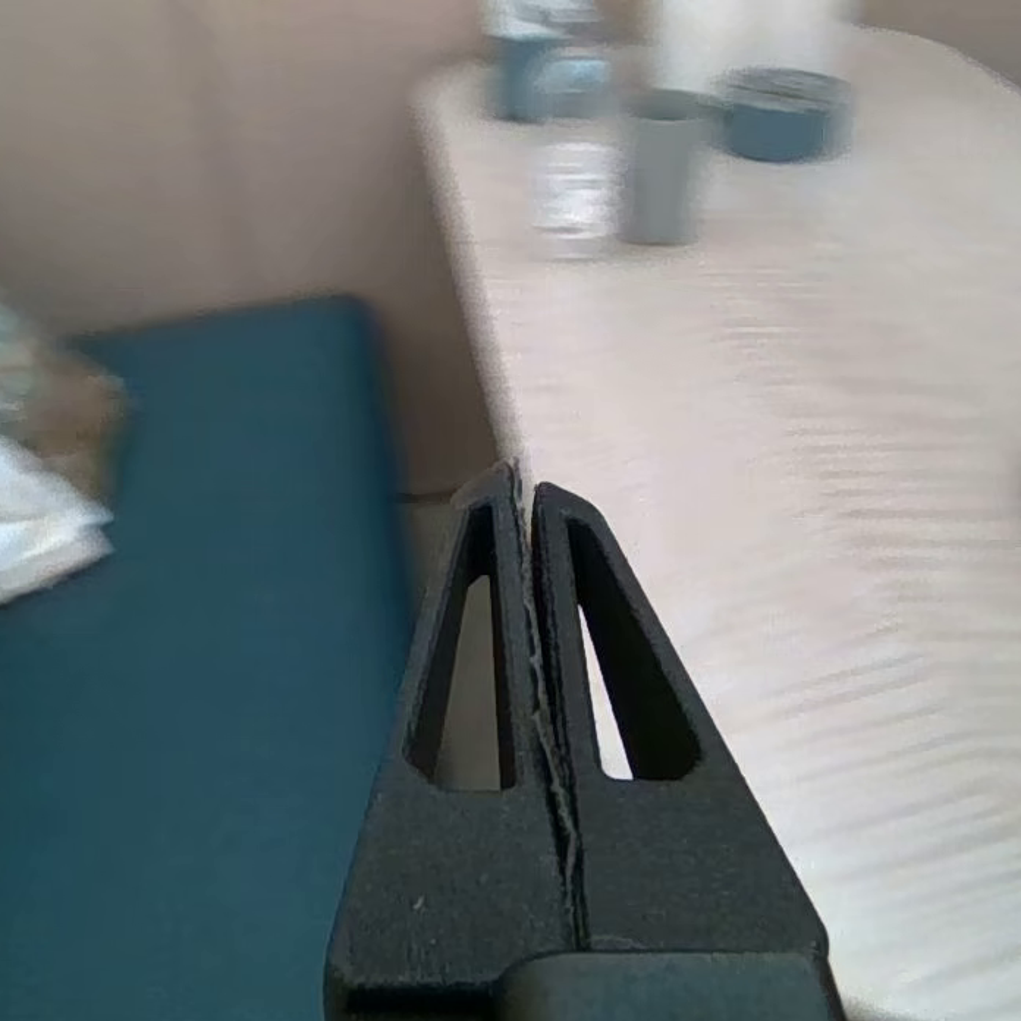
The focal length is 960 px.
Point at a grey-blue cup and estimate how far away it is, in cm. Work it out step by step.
Location: (666, 112)
Edge pixels: (660, 244), (672, 91)
Apparent size = √((672 − 660)² + (244 − 91)²) = 153 px
True size ≈ 12.7 cm
Depth = focal length × true size / apparent size = 960 × 12.7 / 153 = 79.7 cm
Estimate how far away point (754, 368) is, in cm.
70.6
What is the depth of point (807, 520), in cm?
58.8
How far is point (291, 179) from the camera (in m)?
1.337
